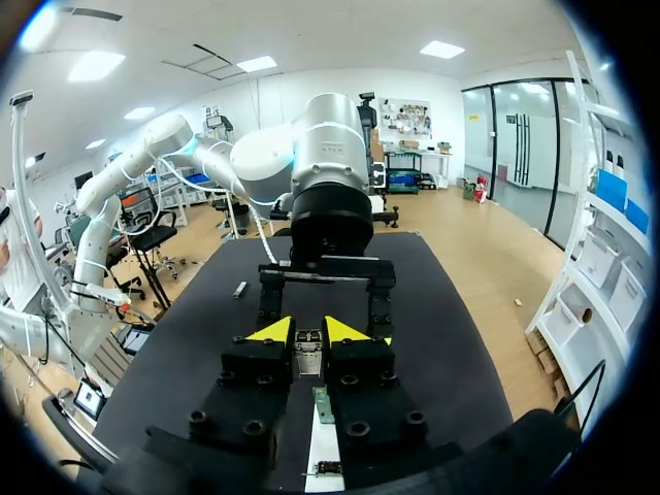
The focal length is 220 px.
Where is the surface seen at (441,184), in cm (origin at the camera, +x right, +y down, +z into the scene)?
(244.7, -109.0, 363.4)

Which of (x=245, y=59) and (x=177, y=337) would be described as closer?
(x=177, y=337)

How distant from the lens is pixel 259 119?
137.23 inches

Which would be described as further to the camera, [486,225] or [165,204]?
[165,204]

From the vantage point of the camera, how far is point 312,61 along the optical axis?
9.021 feet

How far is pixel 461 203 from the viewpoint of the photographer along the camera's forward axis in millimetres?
2929

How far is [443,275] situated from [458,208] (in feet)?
9.786

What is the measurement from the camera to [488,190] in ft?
10.390

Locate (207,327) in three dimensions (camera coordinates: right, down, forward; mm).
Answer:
(-223, 181, 384)

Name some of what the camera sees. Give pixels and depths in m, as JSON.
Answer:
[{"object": "spares", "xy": [239, 290], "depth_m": 0.483}, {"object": "module", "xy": [307, 354], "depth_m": 0.101}, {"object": "card", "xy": [322, 405], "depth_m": 0.160}]

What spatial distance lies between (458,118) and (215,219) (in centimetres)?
500.5

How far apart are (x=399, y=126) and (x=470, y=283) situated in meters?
3.094

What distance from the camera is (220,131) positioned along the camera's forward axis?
3412mm

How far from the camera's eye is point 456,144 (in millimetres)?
3439

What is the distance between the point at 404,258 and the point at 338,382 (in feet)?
1.777

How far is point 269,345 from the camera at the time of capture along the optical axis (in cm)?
7.9

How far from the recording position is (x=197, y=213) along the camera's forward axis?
12.212ft

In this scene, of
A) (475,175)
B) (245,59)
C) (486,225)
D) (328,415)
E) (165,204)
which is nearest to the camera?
(328,415)
